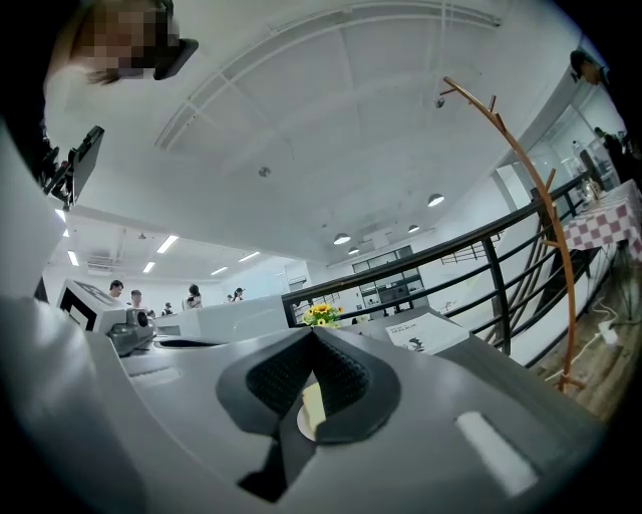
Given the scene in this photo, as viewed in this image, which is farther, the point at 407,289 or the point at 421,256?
the point at 407,289

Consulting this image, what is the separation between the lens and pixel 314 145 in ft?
8.565

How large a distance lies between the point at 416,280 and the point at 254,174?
7.970 metres

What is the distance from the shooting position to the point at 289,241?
14.513 ft

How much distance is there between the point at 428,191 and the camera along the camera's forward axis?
437.9 centimetres

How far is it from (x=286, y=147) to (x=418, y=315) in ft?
10.457

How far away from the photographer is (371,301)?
272.91 inches

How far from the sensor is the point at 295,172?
3158 mm

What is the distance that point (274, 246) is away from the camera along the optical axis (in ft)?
12.225

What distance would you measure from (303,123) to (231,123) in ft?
3.897

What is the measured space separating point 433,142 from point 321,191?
326.9 centimetres

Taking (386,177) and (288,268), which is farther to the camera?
(288,268)

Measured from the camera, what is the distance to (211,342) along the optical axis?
22.7 centimetres

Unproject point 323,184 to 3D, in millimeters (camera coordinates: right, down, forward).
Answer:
(164, -1846, 3754)

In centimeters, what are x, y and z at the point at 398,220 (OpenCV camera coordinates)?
(322.1, -137.0, 551.8)

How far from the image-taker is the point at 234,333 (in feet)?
0.926

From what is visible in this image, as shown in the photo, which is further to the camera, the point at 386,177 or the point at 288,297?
the point at 386,177

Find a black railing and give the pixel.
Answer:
(497,285)
